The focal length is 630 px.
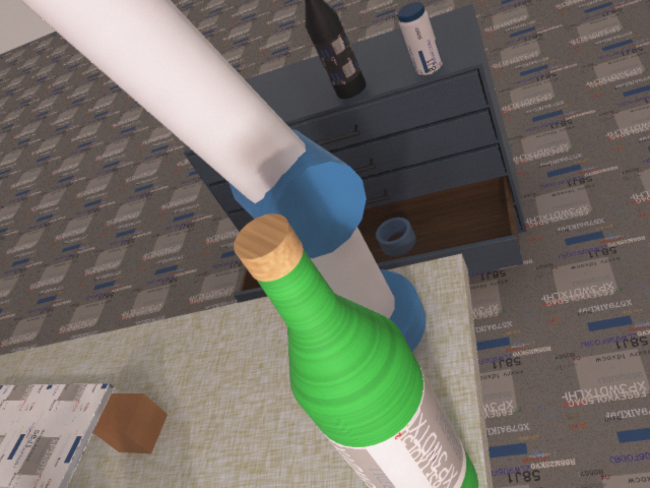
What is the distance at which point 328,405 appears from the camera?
0.36m

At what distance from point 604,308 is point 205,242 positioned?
135.6cm

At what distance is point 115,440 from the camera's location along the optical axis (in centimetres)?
63.6

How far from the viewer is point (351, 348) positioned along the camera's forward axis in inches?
13.64

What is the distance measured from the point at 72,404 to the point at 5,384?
0.501 feet

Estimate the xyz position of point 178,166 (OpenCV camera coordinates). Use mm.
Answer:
(-632, -335, 2727)

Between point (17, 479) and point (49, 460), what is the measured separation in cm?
3.9

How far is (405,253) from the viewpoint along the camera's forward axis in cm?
167.0

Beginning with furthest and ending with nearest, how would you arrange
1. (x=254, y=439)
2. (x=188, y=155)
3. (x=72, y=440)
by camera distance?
(x=188, y=155) > (x=72, y=440) > (x=254, y=439)

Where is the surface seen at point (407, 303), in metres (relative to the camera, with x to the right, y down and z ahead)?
(0.078, 0.056, 0.595)

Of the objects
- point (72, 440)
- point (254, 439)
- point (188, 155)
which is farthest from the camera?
point (188, 155)

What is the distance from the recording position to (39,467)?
677 millimetres

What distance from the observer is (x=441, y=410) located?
426 millimetres

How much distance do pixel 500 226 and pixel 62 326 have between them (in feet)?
5.16

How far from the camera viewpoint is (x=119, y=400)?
0.65 metres

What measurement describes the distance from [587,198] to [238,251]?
5.224 ft

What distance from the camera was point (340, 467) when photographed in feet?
1.80

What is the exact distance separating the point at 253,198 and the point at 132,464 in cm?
33.8

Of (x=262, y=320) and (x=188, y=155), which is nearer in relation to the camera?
(x=262, y=320)

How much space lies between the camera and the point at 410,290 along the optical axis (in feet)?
1.98

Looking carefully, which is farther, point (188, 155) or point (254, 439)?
point (188, 155)

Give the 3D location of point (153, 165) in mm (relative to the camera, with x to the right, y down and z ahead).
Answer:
(-762, -351, 2821)
